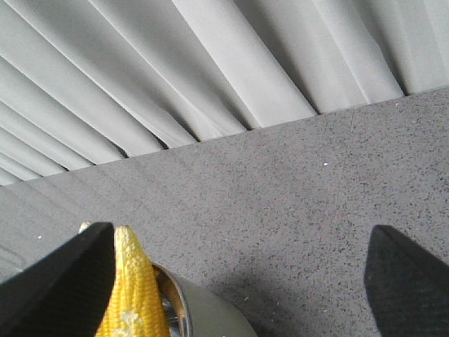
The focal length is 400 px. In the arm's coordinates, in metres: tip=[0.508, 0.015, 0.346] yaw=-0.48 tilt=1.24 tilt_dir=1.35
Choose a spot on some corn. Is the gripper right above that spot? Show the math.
Corn: pixel (133, 331)
Going straight down, the gripper lands: below the image
Offset right in the image ≈ -0.207 m
Offset up in the image ≈ 0.067 m
Image right, in the arm's axes = (cos(yaw), sin(yaw)) = (cos(-0.48), sin(-0.48)) = (0.887, -0.462)
Image up, in the arm's axes = (-sin(yaw), cos(yaw)) = (0.462, 0.887)
Move = offset right · image right + offset up · image up = -0.207 · (0.887, -0.462) + 0.067 · (0.462, 0.887) = (-0.153, 0.155) m
New position = tip + move = (0.508, 0.015) + (-0.153, 0.155) = (0.355, 0.170) m
Distance to move = √((-0.153)² + 0.155²) = 0.218 m
Lined up (within 0.02 m)? 0.218 ≥ 0.02, so no
